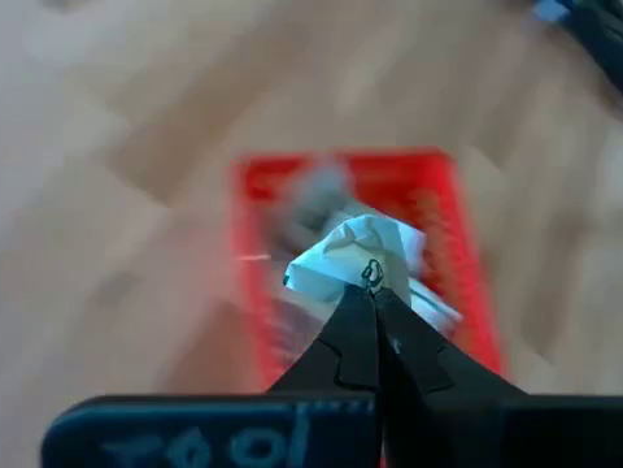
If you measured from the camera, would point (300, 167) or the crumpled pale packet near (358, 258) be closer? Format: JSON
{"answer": "crumpled pale packet near (358, 258)"}

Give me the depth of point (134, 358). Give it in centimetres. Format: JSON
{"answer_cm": 18.6}

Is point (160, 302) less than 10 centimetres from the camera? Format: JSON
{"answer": false}

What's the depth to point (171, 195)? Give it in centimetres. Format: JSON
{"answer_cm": 20.9}

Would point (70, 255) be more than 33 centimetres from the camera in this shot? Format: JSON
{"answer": false}

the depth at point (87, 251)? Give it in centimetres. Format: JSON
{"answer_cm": 18.8}

